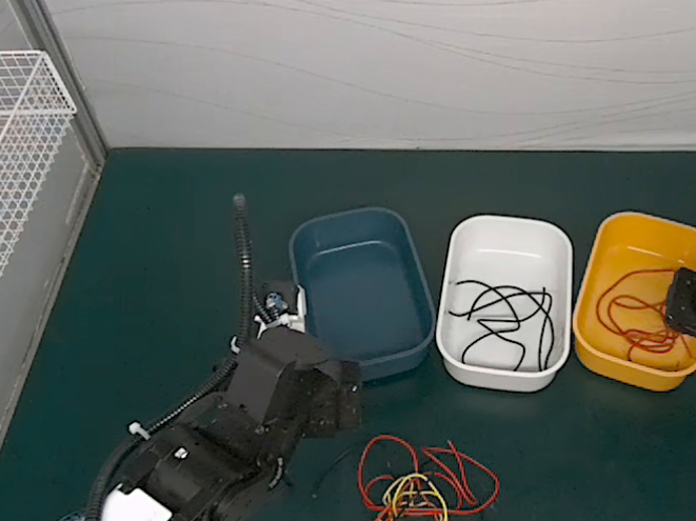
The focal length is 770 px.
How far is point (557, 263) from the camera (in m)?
1.061
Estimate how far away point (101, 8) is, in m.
1.051
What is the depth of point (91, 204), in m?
1.181
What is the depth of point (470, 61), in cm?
114.2
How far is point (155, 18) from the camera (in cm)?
106.7
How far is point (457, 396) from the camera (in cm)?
97.1
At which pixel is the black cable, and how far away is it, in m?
(500, 311), 1.042 m
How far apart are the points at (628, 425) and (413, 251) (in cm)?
35.4
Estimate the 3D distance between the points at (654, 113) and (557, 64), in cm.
18.5
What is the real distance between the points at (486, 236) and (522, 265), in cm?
6.7
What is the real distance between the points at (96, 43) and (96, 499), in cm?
77.6
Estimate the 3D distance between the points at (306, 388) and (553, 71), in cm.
72.8
